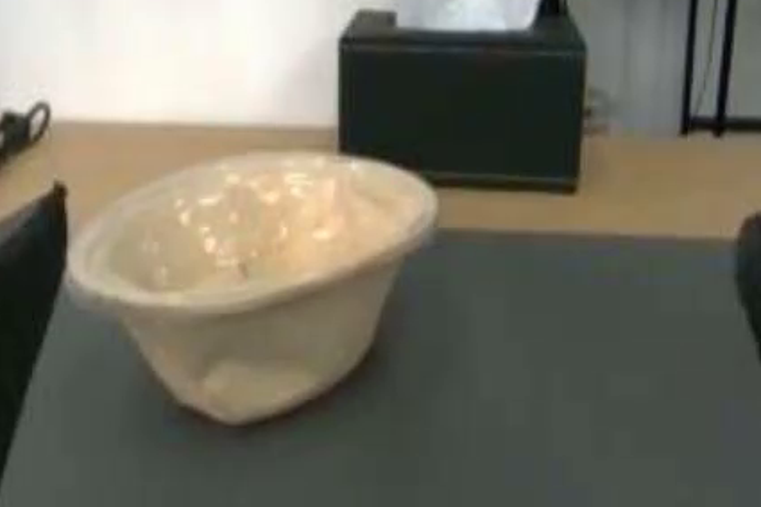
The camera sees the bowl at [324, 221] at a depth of 53.4 centimetres.
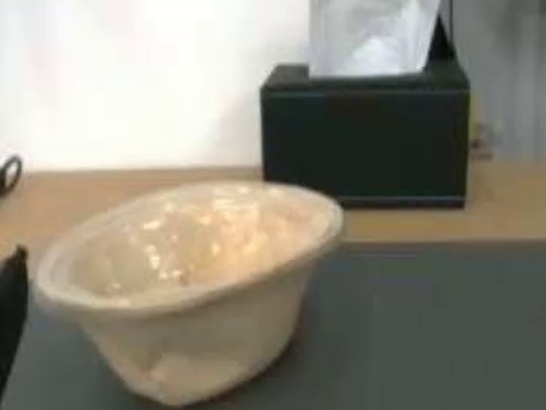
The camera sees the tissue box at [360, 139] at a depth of 71.9 centimetres.
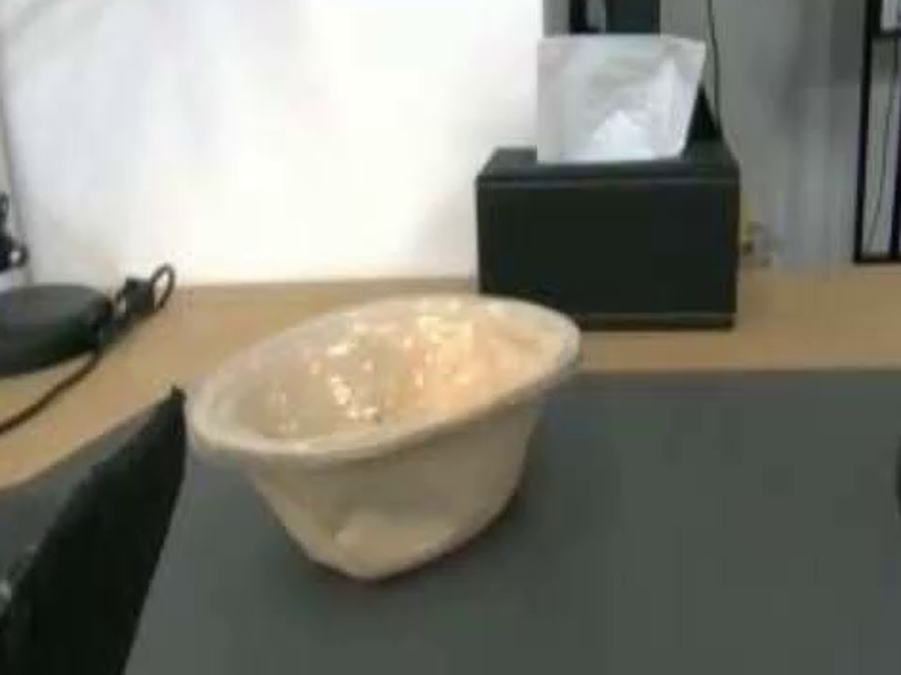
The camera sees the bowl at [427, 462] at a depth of 42.2 centimetres.
